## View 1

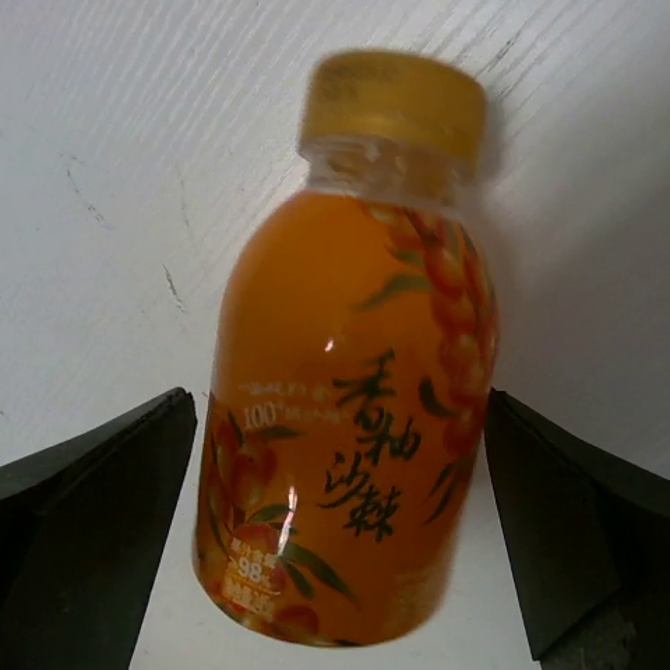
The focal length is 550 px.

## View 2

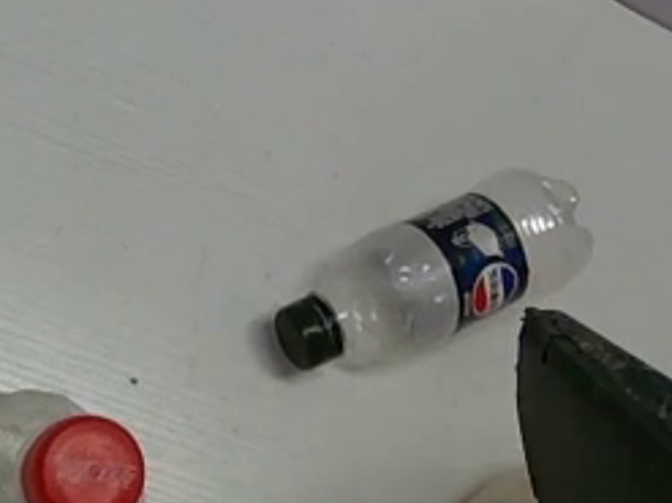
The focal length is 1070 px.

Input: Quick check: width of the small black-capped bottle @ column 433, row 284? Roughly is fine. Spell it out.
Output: six centimetres
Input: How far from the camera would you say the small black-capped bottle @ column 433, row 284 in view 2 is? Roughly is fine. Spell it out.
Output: forty-six centimetres
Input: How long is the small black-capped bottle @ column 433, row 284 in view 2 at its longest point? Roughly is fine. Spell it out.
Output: sixteen centimetres
